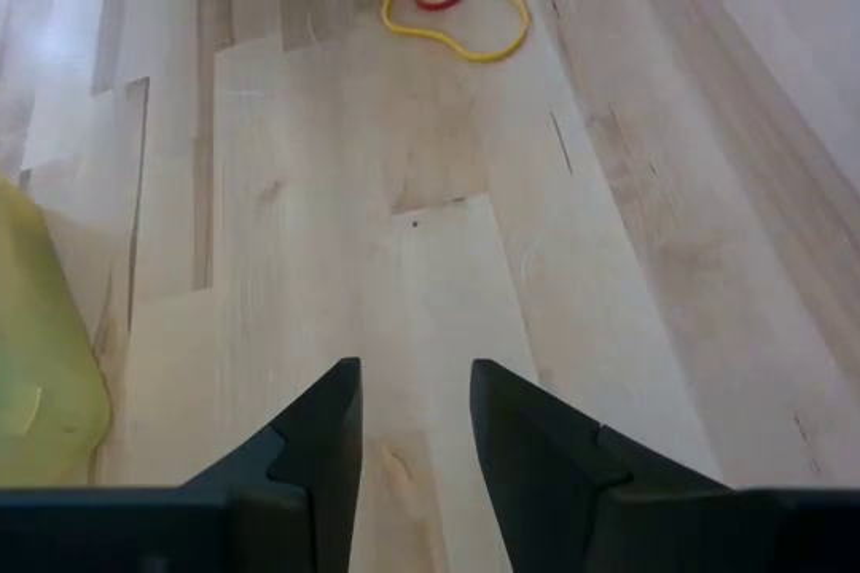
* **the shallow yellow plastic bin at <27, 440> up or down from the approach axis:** Down
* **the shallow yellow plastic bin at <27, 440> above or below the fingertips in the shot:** Below
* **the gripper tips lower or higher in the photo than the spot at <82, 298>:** Lower
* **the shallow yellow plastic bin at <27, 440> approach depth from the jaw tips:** 5.7 cm
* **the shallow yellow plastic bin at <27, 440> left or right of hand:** Left
